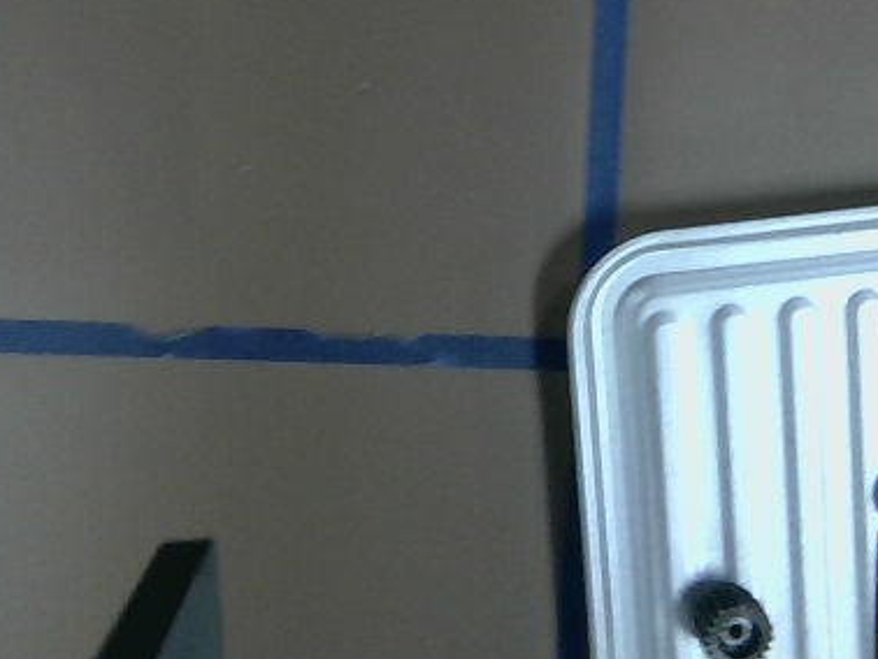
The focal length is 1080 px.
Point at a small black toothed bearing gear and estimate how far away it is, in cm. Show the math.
Position in the image: (725, 616)
Opposite edges: (700, 639), (760, 603)
Size in the image = √((760 − 700)² + (639 − 603)²) = 70 px
Physical size ≈ 2.1 cm
Distance from the camera = focal length × physical size ÷ size in the image = 1080 × 2.1 ÷ 70 = 32.4 cm
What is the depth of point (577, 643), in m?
0.332
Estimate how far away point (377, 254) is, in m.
0.316
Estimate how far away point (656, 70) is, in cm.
31.3
